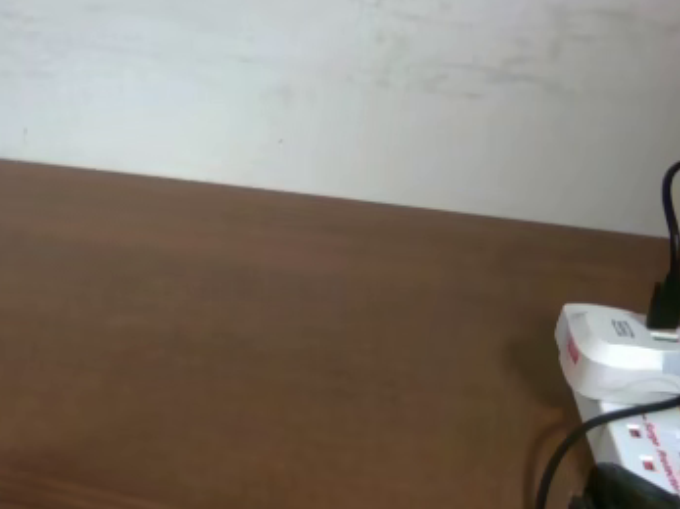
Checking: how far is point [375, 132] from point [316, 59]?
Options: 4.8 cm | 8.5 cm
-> 8.5 cm
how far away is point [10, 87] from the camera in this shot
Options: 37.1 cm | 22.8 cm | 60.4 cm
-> 60.4 cm
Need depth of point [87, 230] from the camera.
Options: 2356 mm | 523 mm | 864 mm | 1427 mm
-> 523 mm
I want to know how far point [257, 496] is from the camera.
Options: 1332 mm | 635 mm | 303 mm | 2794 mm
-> 303 mm
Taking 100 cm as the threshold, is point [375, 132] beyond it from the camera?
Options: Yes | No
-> No
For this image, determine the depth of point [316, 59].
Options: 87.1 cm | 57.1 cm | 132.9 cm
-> 57.1 cm
